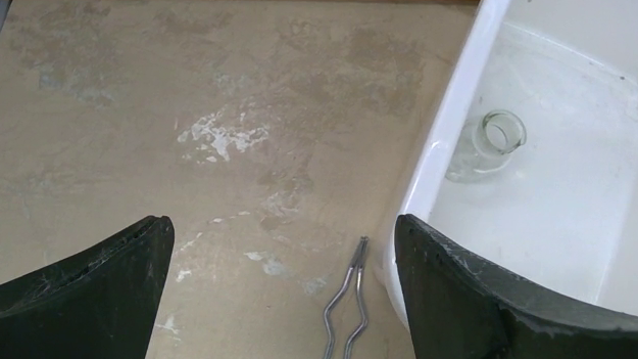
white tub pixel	column 451, row 105
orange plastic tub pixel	Not in view
